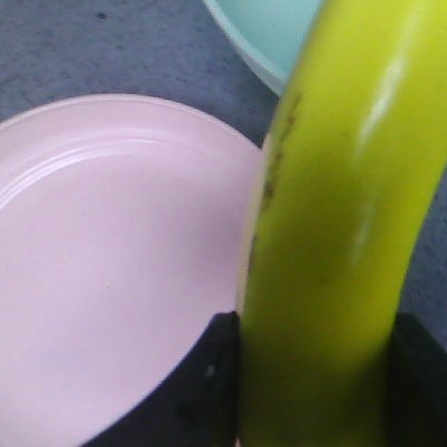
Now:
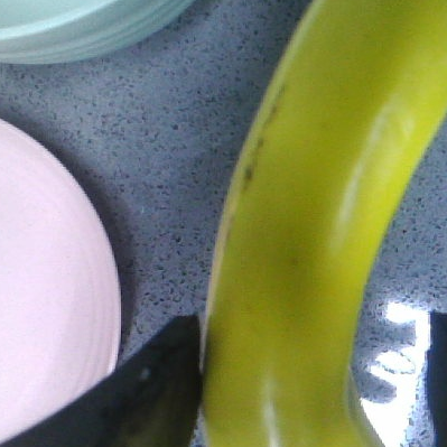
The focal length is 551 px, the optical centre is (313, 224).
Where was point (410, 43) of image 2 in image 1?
moved
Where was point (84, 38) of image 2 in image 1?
hidden
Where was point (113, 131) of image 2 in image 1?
hidden
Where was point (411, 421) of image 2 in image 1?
out of view
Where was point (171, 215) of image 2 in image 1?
hidden
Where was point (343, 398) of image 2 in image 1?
moved
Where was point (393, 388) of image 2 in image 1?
out of view
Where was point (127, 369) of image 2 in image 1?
on the gripper
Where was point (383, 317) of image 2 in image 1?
out of view
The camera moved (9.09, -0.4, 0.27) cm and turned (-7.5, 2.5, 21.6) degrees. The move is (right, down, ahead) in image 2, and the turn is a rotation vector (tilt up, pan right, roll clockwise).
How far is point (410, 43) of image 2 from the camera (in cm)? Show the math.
Same point in image 1: it moved, so can't triangulate
Depth: about 9.8 cm
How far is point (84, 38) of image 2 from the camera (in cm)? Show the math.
Same point in image 1: hidden, so can't triangulate
Depth: about 19.6 cm
